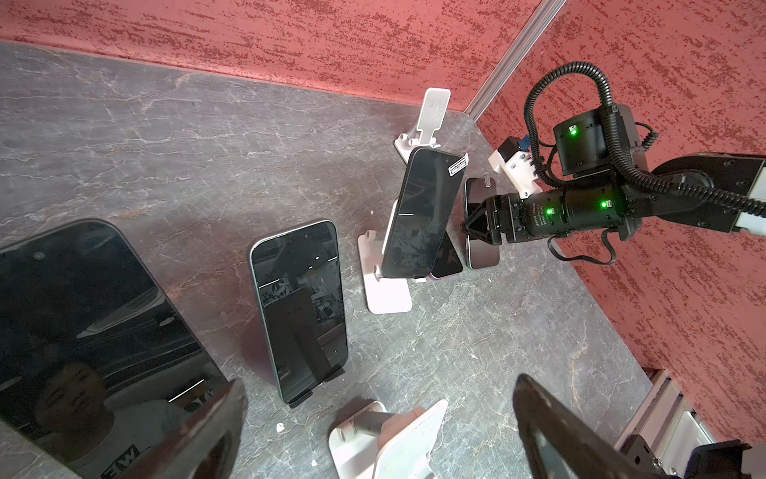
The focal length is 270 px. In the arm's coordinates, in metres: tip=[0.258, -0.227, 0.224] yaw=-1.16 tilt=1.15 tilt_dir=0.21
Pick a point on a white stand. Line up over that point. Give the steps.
White stand: pixel (363, 458)
Going straight down, the gripper lands at: (287, 426)
Error right in the picture ≈ 0.076 m
Error up in the picture ≈ -0.022 m
Picture right, in the arm's axes = (cos(yaw), sin(yaw)) = (cos(-1.16), sin(-1.16)) = (0.399, -0.917)
Picture up, in the arm's axes = (-sin(yaw), cos(yaw)) = (0.917, 0.399)
Move = error right · picture right + error up · picture up = 0.076 · (0.399, -0.917) + (-0.022) · (0.917, 0.399) = (0.010, -0.078) m
Goal = tip + move = (0.258, -0.227) + (0.010, -0.078) = (0.268, -0.305) m
Length of the move = √(0.010² + (-0.078)²) = 0.079 m
Lined up before the move (within 0.02 m)? 0.079 ≥ 0.02, so no
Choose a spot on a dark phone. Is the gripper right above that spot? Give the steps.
Dark phone: pixel (482, 255)
Going straight down, the gripper lands at: (287, 426)
Error right in the picture ≈ 0.274 m
Error up in the picture ≈ 0.234 m
Picture right, in the arm's axes = (cos(yaw), sin(yaw)) = (cos(-1.16), sin(-1.16)) = (0.399, -0.917)
Picture up, in the arm's axes = (-sin(yaw), cos(yaw)) = (0.917, 0.399)
Move = error right · picture right + error up · picture up = 0.274 · (0.399, -0.917) + 0.234 · (0.917, 0.399) = (0.324, -0.158) m
Goal = tip + move = (0.258, -0.227) + (0.324, -0.158) = (0.582, -0.385) m
Length of the move = √(0.324² + (-0.158)²) = 0.360 m
Lined up (within 0.02 m)? 0.360 ≥ 0.02, so no
